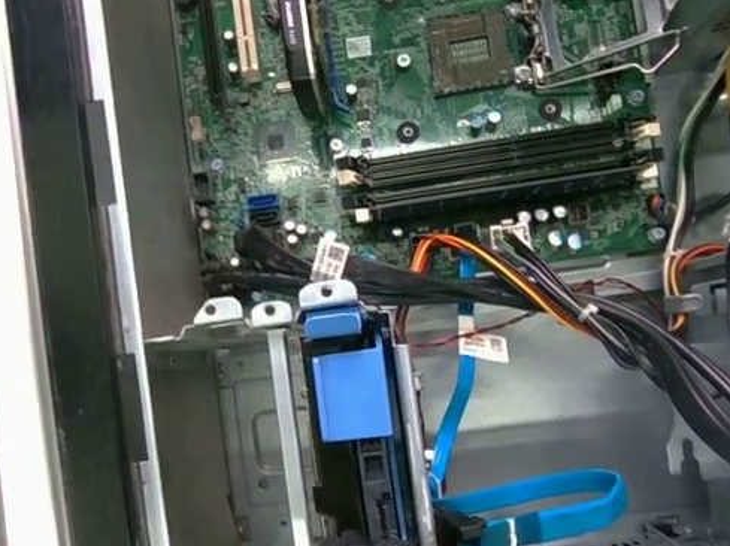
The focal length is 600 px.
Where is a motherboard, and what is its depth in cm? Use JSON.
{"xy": [373, 111], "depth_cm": 32.0}
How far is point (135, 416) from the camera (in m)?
0.17
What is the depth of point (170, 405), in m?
0.26
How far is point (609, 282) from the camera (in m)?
0.31
